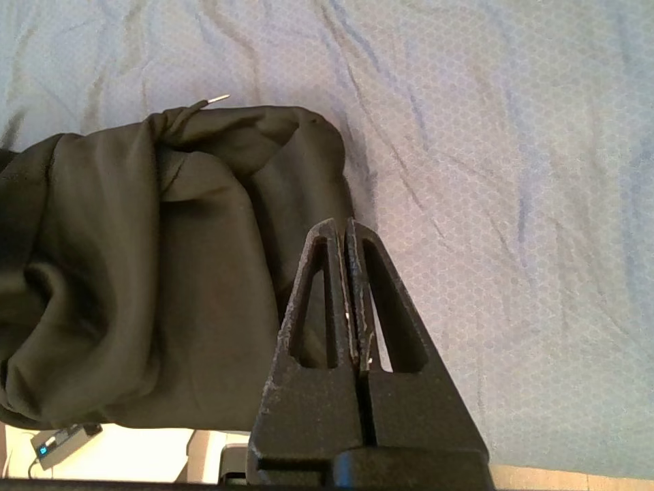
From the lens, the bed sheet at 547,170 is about 0.33 m away.
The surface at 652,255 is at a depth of 0.31 m.
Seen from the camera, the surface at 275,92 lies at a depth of 0.39 m.
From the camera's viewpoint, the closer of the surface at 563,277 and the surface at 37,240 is the surface at 563,277.
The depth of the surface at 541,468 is 0.36 m.
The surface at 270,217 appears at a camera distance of 0.36 m.
